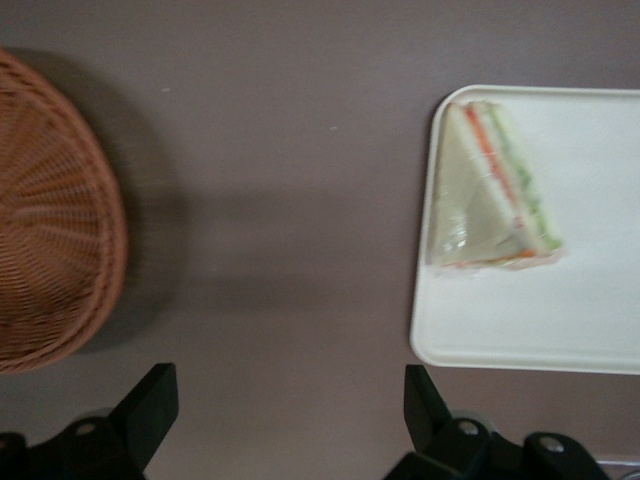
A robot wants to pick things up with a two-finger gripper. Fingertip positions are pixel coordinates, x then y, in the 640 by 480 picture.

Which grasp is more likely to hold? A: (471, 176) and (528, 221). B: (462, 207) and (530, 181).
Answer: B

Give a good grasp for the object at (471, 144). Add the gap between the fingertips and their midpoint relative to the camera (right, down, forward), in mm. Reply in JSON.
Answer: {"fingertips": [[461, 206], [539, 192]], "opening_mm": 68, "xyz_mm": [158, -41, 344]}

